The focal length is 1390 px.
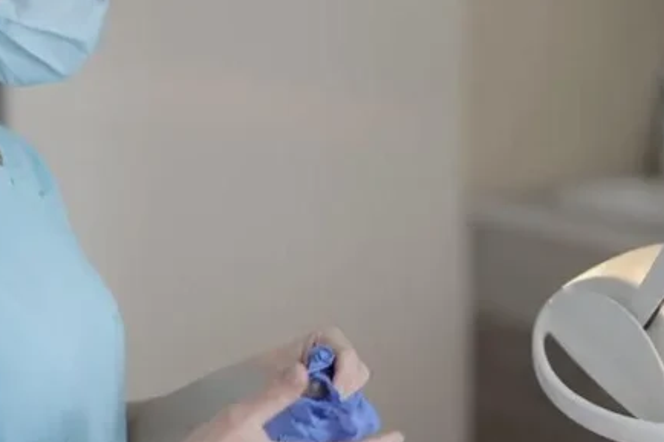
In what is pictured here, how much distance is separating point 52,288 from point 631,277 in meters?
0.45

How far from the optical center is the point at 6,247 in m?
1.06

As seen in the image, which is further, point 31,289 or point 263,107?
point 263,107

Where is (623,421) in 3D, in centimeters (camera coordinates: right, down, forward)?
(18, 12, 84)

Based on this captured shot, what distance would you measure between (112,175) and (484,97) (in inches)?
27.8

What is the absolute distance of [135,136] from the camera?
211cm

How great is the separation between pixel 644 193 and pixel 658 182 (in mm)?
156

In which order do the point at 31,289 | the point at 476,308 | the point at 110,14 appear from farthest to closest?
the point at 476,308 → the point at 110,14 → the point at 31,289

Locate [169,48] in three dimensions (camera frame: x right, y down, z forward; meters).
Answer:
(-0.25, -0.26, 2.12)

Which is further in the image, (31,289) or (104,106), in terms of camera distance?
(104,106)

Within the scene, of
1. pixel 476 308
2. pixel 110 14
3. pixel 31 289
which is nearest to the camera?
pixel 31 289

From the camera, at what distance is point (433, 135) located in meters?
2.38

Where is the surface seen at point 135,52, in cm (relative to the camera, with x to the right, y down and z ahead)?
(-30, -25, 210)

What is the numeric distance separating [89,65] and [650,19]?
1109 millimetres

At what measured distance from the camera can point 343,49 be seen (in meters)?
2.26

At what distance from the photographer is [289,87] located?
7.29 ft

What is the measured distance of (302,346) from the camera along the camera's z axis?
3.91 ft

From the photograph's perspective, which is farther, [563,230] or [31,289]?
[563,230]

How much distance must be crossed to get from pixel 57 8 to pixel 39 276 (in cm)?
22

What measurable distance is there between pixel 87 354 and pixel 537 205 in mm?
1437

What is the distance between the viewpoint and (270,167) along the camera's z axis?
223 cm

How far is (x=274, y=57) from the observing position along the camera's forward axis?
220 centimetres

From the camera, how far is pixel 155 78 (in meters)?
2.11
